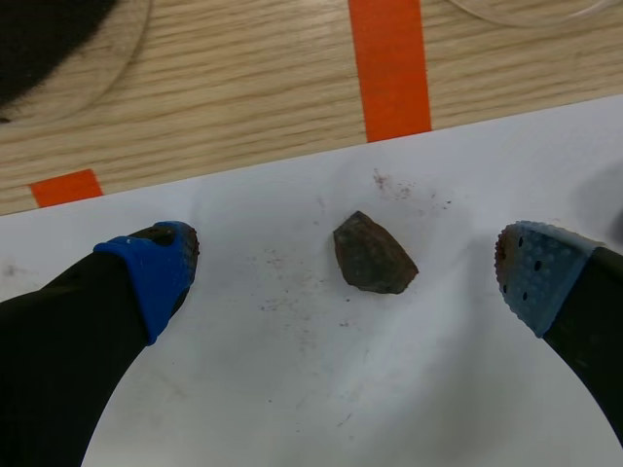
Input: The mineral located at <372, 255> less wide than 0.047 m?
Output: yes
